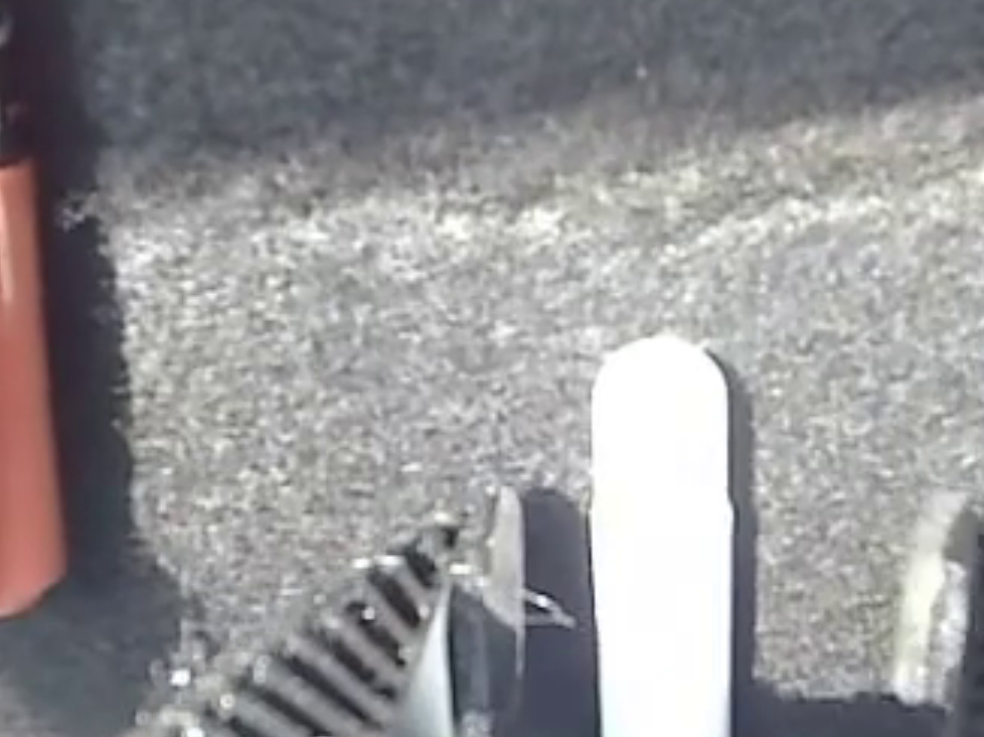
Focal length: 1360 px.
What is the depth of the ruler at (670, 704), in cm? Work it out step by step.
Physical size ≈ 1.3 cm
Edge pixels: (598, 709), (730, 700)
Size in pixels = √((730 − 598)² + (709 − 700)²) = 132 px
Distance from the camera = focal length × physical size / size in pixels = 1360 × 1.3 / 132 = 13.4 cm
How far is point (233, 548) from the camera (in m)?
0.137
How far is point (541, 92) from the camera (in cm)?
12.1
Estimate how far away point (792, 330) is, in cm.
12.7
